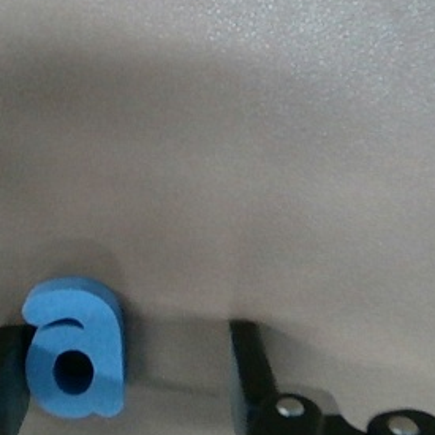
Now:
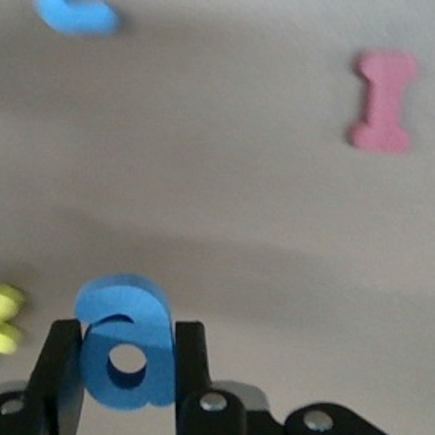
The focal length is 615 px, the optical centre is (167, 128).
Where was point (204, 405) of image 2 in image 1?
on the gripper
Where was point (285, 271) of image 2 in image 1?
[239, 149]
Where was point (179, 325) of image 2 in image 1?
on the gripper
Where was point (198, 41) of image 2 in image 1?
out of view
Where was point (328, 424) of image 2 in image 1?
on the gripper
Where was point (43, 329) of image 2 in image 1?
out of view
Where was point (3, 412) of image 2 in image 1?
on the gripper
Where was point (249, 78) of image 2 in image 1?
out of view
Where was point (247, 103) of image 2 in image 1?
out of view
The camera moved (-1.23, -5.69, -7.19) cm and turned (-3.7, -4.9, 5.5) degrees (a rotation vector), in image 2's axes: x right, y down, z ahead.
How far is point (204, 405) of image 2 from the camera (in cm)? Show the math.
In image 1: it moves with the camera, so can't triangulate
Estimated depth ~ 11.6 cm
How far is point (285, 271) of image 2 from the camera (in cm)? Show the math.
In image 1: (239, 149)
Lens distortion: small
Without the rotation = (239, 149) rotated by (3.7, 4.9, -5.5) degrees = (293, 100)
Shift in y = 100 - 271 = -171 px
Pixels from centre = 100 - 128 = -28 px
Depth = (focal length * move down - pixels from centre * move ahead) / shift = (615 * (-5.69) - (-28) * (-7.19)) / (-171) = (-3499.35 - 201.32) / (-171) = -3700.67 / (-171) = 21.6 cm
